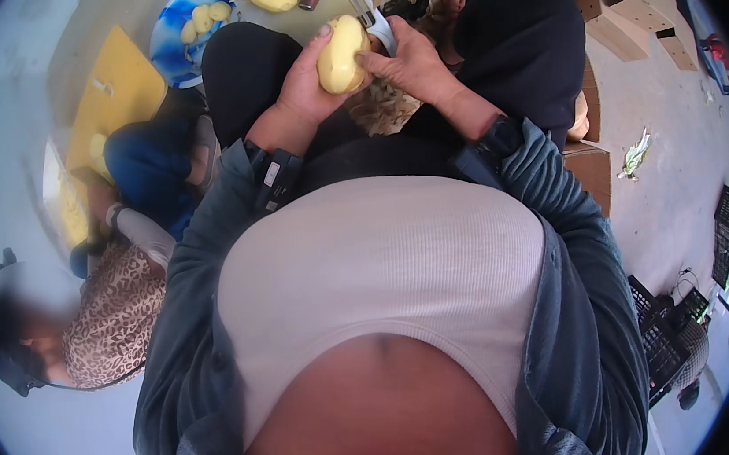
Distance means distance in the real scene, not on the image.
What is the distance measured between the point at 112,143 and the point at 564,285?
827 millimetres

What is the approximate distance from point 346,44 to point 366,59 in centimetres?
3.2

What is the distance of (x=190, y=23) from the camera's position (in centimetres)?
54.4

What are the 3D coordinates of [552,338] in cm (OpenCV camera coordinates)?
(11.0, 6.5, 11.9)

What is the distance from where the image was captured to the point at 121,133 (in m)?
0.42

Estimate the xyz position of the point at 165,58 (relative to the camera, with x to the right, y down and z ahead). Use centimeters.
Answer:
(-61.3, -52.6, 54.4)

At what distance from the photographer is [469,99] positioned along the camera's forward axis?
0.784ft

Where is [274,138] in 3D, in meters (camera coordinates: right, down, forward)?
(-0.100, -0.100, 0.278)

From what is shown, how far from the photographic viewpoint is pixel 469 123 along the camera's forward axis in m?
0.24

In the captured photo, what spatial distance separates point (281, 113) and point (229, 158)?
0.08m

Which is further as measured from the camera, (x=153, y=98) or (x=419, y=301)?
(x=153, y=98)

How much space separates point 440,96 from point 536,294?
8.12 inches

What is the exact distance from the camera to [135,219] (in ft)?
1.32

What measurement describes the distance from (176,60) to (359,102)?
0.63m

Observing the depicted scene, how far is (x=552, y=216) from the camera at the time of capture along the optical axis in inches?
9.07

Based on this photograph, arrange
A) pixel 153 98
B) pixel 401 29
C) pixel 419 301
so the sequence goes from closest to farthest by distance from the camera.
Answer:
pixel 419 301
pixel 401 29
pixel 153 98

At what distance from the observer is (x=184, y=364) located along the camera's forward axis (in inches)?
5.95

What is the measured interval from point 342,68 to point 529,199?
24.7 cm

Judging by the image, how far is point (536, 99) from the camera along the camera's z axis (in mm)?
222

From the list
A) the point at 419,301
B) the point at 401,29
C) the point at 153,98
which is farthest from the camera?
the point at 153,98

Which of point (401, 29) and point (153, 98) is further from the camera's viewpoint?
point (153, 98)

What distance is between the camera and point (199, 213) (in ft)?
0.89
